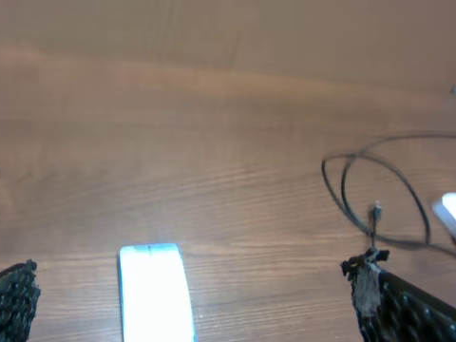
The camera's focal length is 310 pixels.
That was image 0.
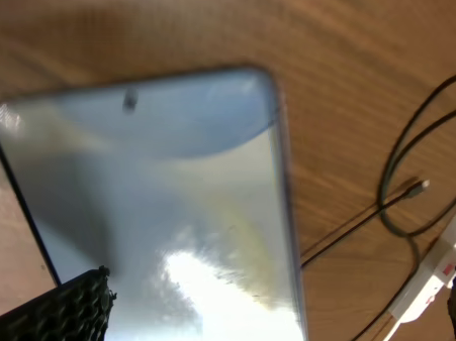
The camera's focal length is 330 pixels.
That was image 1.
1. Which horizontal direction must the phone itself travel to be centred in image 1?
Right.
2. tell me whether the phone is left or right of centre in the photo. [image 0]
Left.
